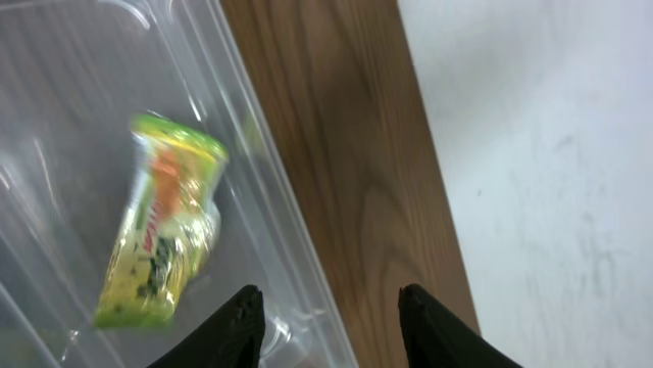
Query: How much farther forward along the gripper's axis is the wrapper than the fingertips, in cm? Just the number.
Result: 10.8
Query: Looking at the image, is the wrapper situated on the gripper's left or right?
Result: left
